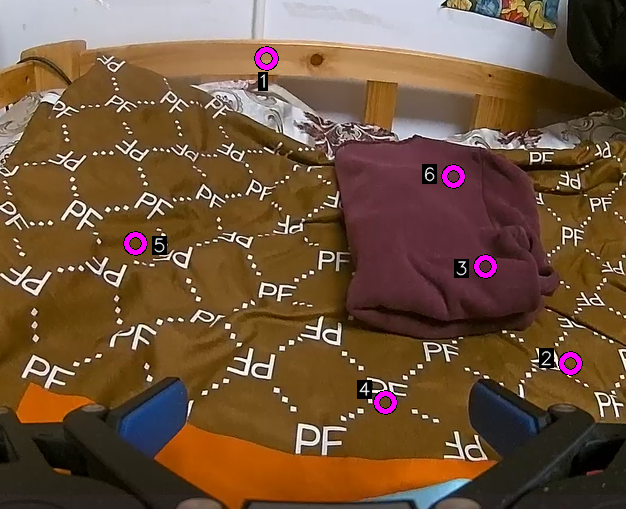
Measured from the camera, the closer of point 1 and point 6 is point 6.
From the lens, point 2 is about 14 inches away.
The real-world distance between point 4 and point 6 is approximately 11 inches.
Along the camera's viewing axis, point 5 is 15 inches out.
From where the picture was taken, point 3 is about 14 inches away.
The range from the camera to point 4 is 12 inches.
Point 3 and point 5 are 12 inches apart.
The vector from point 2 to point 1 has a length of 23 inches.
